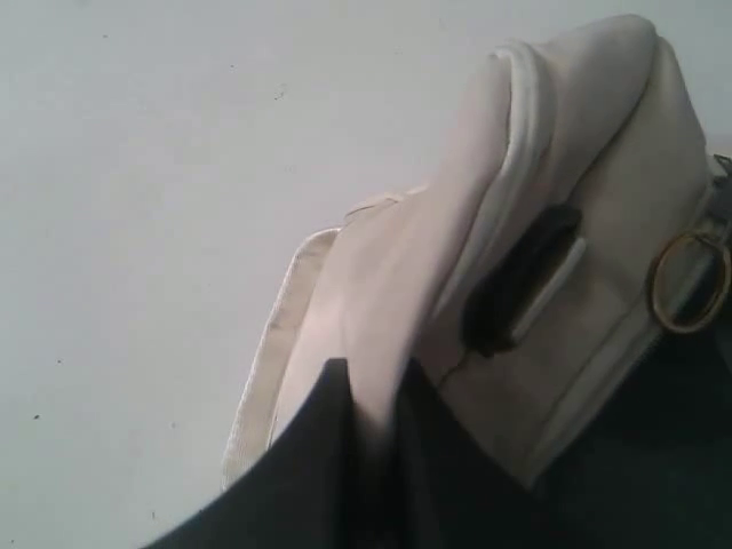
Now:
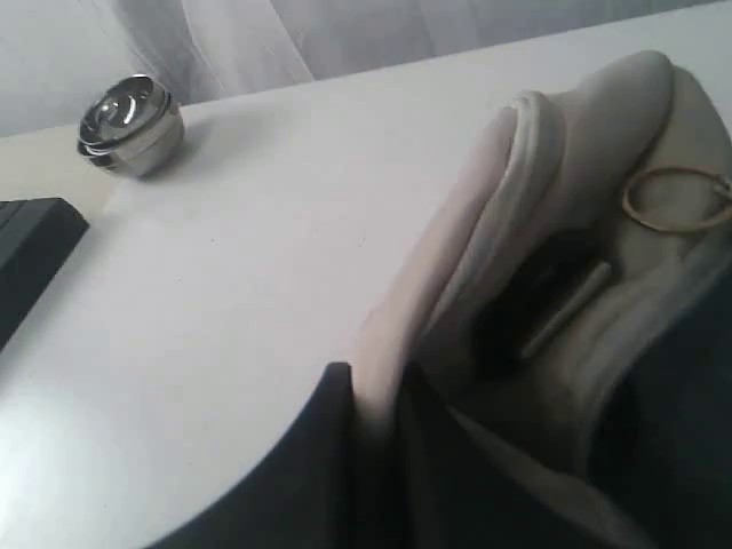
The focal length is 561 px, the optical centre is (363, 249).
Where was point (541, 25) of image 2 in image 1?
out of view
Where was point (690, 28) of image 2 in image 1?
out of view
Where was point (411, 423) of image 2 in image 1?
on the gripper
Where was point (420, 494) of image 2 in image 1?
on the gripper
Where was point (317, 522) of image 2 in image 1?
on the gripper
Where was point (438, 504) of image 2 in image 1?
on the gripper
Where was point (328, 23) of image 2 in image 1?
out of view
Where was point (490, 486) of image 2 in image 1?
on the gripper
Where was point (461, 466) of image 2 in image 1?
on the gripper
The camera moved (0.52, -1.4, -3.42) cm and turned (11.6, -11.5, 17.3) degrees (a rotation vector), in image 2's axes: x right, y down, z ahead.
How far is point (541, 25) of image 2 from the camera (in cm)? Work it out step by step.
Match in image 1: out of view, so can't triangulate
Estimated depth ≈ 68.7 cm
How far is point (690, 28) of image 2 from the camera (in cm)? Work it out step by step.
Match in image 1: out of view, so can't triangulate
Estimated depth ≈ 58.9 cm
